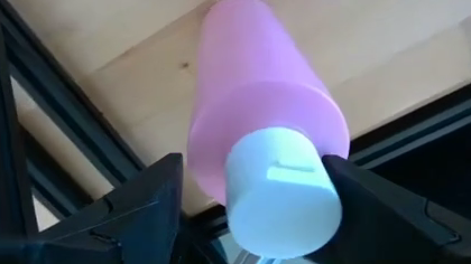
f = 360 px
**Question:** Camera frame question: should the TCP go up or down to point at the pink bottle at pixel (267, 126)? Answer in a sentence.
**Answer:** It's up.

